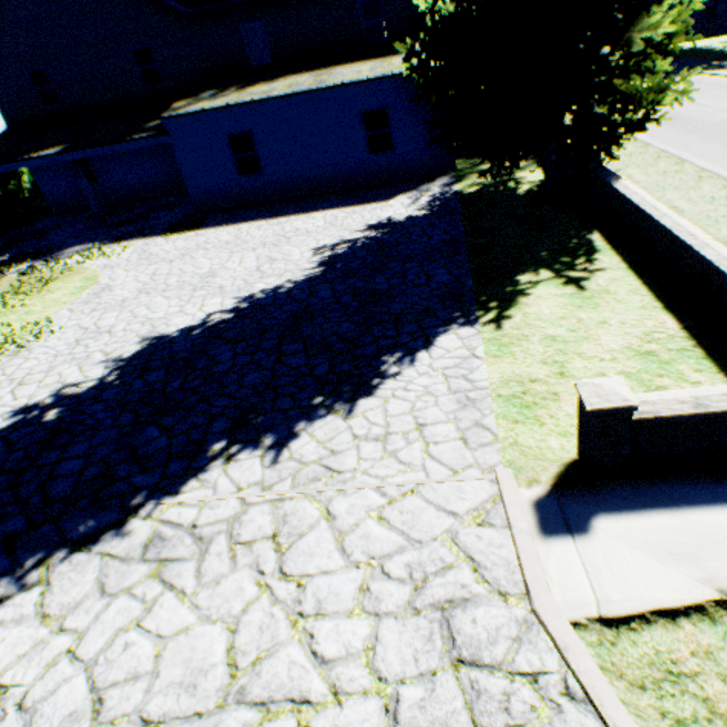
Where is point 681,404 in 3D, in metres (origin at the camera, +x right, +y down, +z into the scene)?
(2.95, 0.38, 4.33)

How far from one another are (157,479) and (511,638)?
4574 millimetres

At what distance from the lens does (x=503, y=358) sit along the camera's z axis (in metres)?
6.98

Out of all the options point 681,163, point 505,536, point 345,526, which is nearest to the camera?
point 505,536

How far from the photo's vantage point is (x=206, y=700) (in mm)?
3953

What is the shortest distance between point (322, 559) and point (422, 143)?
15.9 metres

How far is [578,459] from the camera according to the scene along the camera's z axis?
507 centimetres

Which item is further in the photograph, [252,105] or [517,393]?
[252,105]

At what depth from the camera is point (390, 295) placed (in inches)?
377

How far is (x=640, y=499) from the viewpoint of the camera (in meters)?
4.44

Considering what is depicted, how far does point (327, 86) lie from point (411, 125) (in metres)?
3.11

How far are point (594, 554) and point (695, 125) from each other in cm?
1932

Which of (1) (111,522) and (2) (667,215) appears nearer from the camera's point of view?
(1) (111,522)

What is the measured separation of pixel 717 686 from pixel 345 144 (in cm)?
1775

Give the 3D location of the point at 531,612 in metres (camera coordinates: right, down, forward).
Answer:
(1.34, 1.97, 3.88)

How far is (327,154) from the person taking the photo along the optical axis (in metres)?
17.8

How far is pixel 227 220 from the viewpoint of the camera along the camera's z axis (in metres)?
17.6

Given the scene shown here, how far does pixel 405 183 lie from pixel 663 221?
1082 cm

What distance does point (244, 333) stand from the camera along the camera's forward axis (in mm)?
9444

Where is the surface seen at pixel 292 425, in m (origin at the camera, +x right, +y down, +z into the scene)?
(-0.93, 0.82, 6.72)

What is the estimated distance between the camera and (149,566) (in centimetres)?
521

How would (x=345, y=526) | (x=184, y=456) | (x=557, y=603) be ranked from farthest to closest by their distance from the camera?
(x=184, y=456)
(x=345, y=526)
(x=557, y=603)

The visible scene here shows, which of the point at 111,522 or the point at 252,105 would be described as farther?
the point at 252,105
